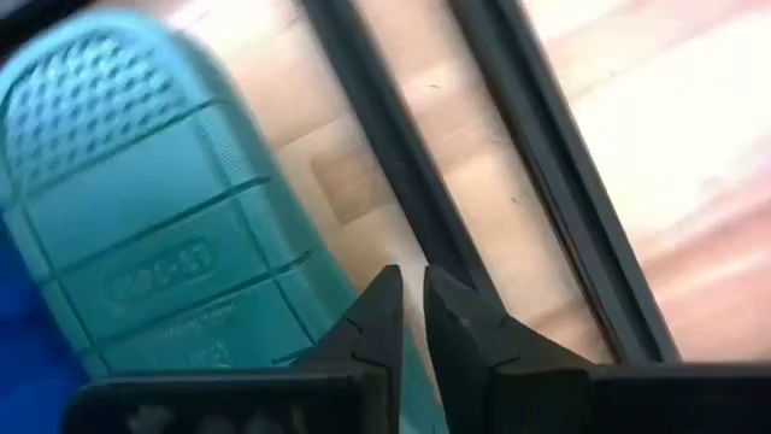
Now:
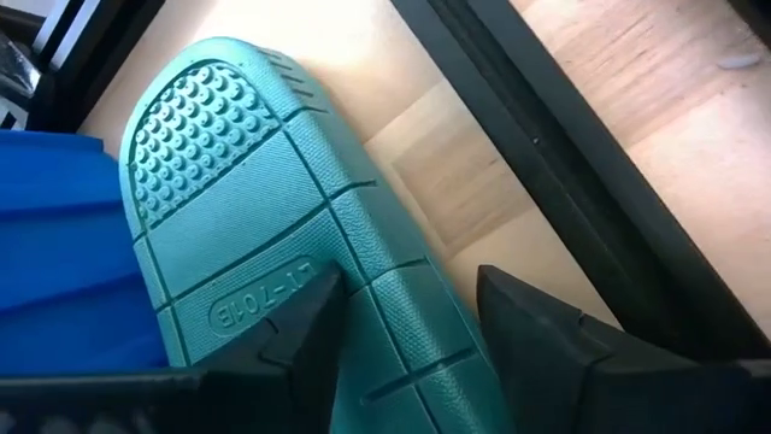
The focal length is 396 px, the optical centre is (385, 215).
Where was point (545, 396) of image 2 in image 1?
on the gripper
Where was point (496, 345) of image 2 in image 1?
on the gripper
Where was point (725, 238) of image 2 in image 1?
[489, 235]
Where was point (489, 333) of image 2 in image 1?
on the gripper
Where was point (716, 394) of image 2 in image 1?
on the gripper
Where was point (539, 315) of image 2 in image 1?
on the gripper
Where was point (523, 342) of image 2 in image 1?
on the gripper
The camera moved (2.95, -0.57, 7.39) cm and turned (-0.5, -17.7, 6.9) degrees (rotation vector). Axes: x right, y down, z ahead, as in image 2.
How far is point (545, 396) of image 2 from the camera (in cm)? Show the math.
Same point in image 1: it moves with the camera, so can't triangulate
Depth ≈ 7.4 cm
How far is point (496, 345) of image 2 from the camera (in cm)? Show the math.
Same point in image 1: it moves with the camera, so can't triangulate
Depth ≈ 9.5 cm
